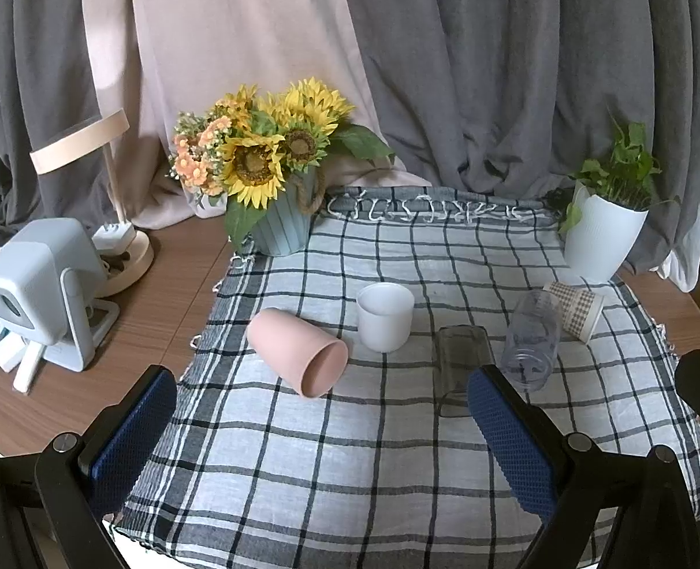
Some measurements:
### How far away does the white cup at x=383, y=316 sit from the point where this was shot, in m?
0.385 m.

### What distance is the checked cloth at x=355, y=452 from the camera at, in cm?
33.2 cm.

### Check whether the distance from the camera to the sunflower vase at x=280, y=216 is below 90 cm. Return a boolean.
True

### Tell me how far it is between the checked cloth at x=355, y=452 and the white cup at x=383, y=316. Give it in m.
0.148 m.

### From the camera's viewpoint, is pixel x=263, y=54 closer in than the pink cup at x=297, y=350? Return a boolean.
False

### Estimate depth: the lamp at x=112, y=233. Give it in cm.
55.4 cm.

